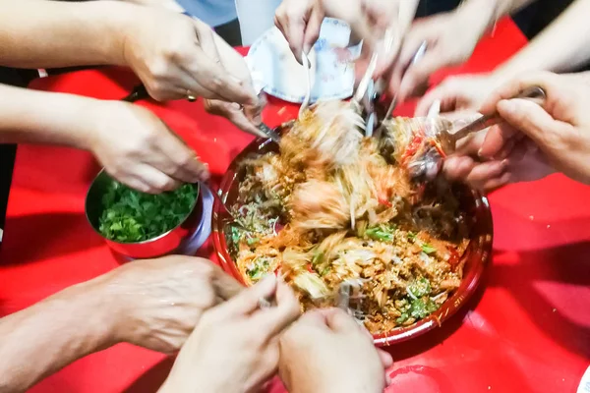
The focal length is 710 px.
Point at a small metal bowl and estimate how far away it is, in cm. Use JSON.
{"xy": [147, 245], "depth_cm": 90.8}
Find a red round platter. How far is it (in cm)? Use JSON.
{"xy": [396, 334], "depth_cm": 83.5}
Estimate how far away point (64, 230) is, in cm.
101.6
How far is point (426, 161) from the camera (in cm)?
93.5
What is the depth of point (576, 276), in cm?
91.8
